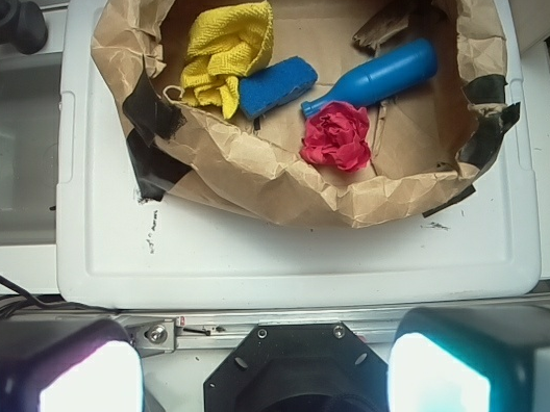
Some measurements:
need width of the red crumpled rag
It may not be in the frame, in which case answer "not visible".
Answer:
5 centimeters
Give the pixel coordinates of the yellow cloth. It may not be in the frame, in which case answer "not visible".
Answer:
(223, 48)
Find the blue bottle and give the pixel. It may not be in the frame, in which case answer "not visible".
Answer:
(375, 79)
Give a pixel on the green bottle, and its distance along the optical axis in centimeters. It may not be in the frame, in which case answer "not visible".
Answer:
not visible
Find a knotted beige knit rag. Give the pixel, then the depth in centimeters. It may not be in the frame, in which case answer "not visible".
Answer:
not visible
